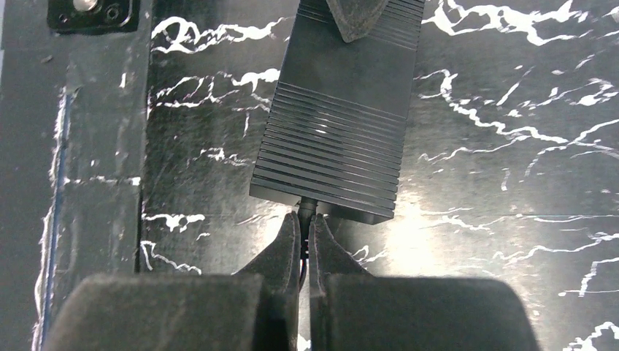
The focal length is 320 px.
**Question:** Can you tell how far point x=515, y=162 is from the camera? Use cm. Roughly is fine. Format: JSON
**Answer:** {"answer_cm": 19}

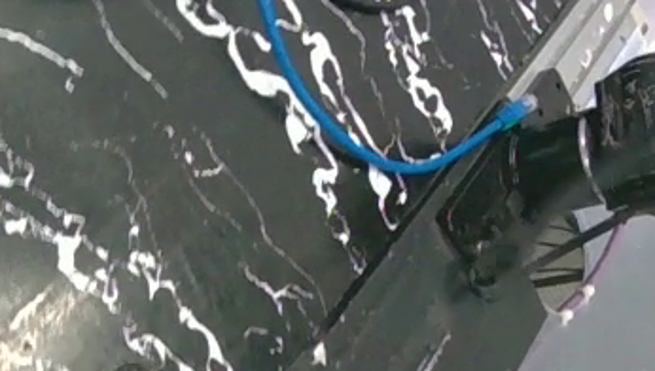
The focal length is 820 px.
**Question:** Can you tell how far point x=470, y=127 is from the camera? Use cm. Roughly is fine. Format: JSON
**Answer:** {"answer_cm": 53}

